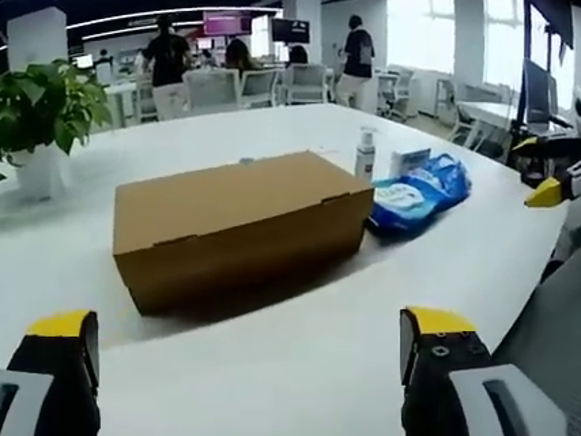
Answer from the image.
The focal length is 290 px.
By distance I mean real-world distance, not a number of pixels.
Measured point to point, the point at (218, 278) and the point at (230, 424) are 15.0 centimeters apart.
The distance from the camera to the point at (184, 258) is 25.3 centimeters.
Looking through the camera, the point at (468, 191) is about 52.7 centimeters away.
The camera depth at the point at (151, 91) is 253.6 centimeters.
The distance between the lens and the point at (230, 424) is 18.4 centimeters.
A straight line from the point at (260, 8) to the point at (468, 191) would be 717.5 centimeters long.
Along the camera's viewing axis, the point at (218, 278) is 28.8 centimeters out.
